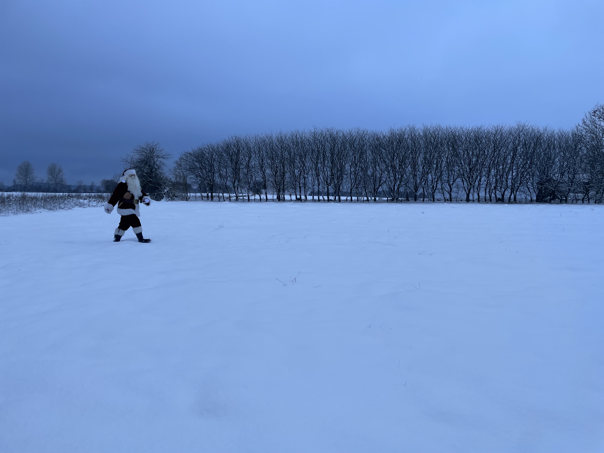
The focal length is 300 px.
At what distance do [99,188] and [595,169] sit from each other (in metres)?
74.3

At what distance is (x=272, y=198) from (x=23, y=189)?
120 ft

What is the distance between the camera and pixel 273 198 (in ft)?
169

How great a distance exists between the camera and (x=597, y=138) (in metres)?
25.6

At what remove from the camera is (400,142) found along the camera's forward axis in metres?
40.2

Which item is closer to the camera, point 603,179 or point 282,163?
point 603,179

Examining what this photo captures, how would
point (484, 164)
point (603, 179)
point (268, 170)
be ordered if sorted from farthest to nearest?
point (268, 170) > point (484, 164) > point (603, 179)

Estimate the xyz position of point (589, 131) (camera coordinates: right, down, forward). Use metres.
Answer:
(24.88, -8.23, 26.27)

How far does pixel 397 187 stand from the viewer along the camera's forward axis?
4175 centimetres

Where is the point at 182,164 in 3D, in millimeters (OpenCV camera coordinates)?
(-18808, -9740, 47844)

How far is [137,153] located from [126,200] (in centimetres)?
3577

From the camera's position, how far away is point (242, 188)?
46.8 meters

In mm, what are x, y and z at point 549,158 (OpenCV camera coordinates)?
(29682, -8156, 36438)

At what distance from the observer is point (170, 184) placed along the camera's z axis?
40906 mm

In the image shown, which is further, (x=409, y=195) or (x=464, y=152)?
(x=409, y=195)

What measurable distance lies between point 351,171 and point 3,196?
36.4 meters

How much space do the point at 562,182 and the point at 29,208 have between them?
50.9 m

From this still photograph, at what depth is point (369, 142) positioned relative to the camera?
137ft

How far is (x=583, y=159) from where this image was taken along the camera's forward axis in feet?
103

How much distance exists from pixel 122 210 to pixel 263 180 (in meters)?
39.3

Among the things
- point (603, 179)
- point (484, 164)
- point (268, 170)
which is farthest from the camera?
point (268, 170)

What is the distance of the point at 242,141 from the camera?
45.6 m

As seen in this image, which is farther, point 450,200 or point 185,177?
point 185,177
